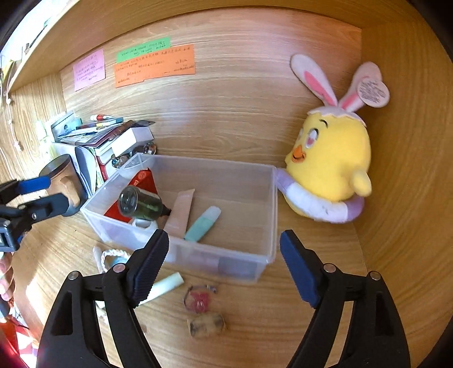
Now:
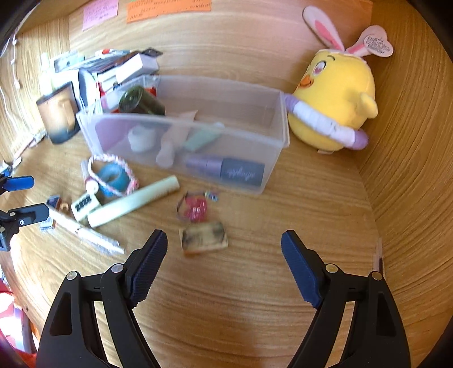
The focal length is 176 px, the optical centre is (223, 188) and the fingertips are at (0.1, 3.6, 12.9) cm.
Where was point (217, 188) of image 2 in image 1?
[217, 281]
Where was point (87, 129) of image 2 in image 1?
[93, 221]
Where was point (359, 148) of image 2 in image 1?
[352, 219]
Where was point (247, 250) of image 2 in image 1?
[243, 332]
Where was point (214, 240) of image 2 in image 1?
[215, 329]
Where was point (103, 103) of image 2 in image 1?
[103, 195]
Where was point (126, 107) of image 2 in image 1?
[125, 209]
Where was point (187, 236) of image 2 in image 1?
[193, 326]
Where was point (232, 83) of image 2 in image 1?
[225, 162]
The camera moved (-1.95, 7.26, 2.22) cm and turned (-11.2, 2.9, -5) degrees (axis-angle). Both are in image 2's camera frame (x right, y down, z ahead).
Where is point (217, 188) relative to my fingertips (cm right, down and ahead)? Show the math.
In image 1: (217, 281)
Lens distortion: too large to triangulate
Depth by eye ≈ 19.3 cm
Right of the camera = (x − centre x) × depth / focal length = (217 − 223) × 19.3 / 176 = -0.7 cm
Down from the camera = (y − centre y) × depth / focal length = (188 − 188) × 19.3 / 176 = 0.0 cm
From the fingertips = (right, down, depth) − fingertips = (-0.7, 0.0, 19.3) − (0.1, 3.6, 12.9) = (-0.8, -3.6, 6.4) cm
If I closed now, would that point be between the fingertips? no
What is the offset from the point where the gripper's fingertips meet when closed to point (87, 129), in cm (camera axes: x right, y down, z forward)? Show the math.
In image 1: (93, 221)
Lens distortion: too large to triangulate
Depth by eye ≈ 17.4 cm
Right of the camera ≈ -18.3 cm
Down from the camera ≈ -7.9 cm
From the fingertips = (right, down, depth) − fingertips = (-18.3, -7.9, 17.4) − (0.1, 3.6, 12.9) = (-18.4, -11.5, 4.5) cm
If I closed now, would that point be between the fingertips? no
